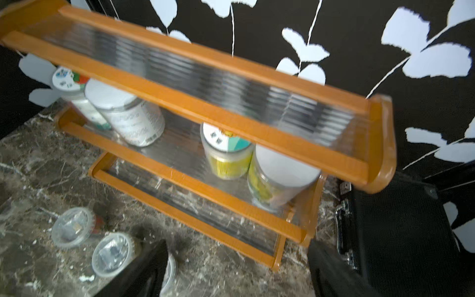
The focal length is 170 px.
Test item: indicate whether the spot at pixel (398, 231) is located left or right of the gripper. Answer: Right
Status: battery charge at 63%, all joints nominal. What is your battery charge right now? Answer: It is at 63%.
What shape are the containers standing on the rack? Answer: They are cylindrical.
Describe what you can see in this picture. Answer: An orange-framed rack with clear shelves holds several cylindrical containers on a dark marbled surface, with more containers at the lower left and a black wall with white leaf patterns behind.
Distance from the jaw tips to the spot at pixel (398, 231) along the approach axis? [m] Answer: 0.184 m
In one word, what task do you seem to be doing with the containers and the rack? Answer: Organizing
